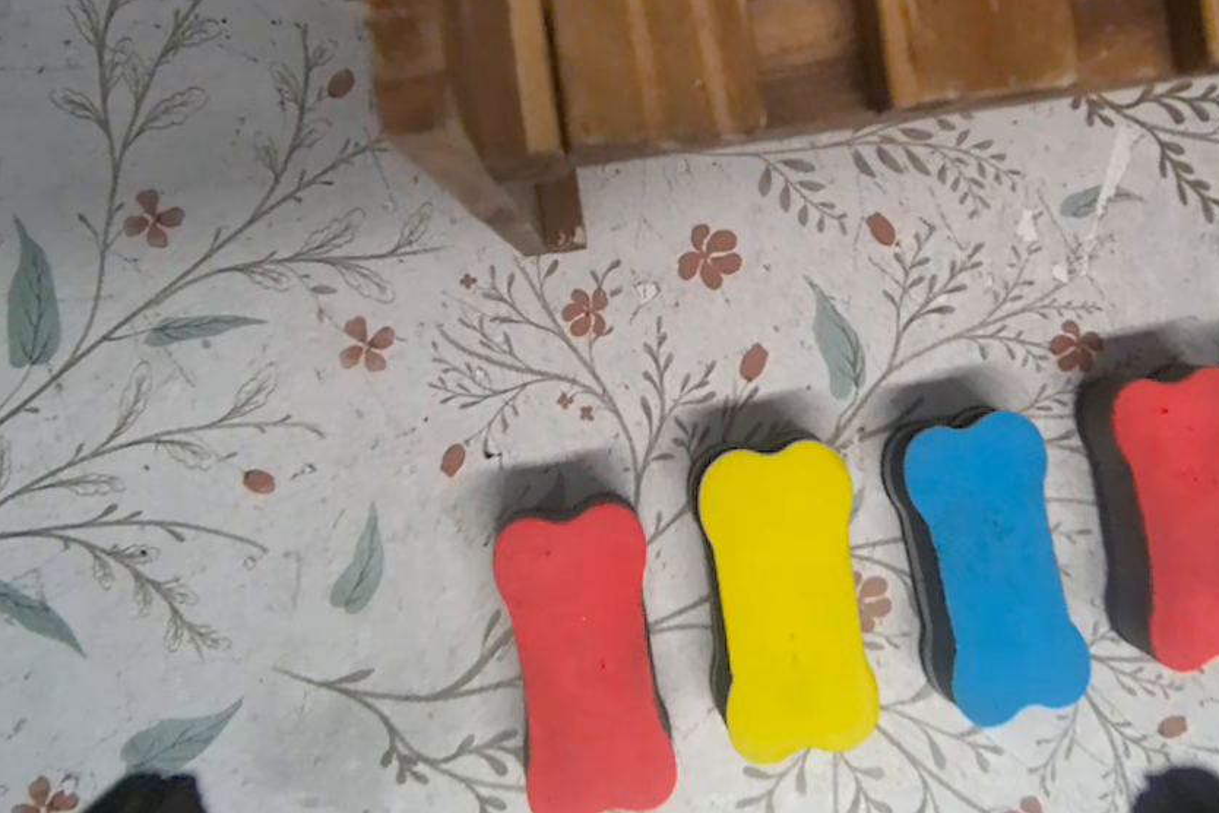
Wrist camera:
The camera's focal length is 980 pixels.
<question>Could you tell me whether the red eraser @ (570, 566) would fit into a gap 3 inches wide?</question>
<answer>Yes.</answer>
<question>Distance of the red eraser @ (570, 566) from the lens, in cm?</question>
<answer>About 23.6 centimetres.</answer>
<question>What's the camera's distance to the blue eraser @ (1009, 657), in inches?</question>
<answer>About 9.6 inches.</answer>
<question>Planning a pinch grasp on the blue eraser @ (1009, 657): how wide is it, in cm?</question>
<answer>About 3.4 centimetres.</answer>
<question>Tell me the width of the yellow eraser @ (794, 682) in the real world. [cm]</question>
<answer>About 3.3 centimetres.</answer>
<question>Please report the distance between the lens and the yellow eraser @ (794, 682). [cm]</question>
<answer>About 23.9 centimetres.</answer>
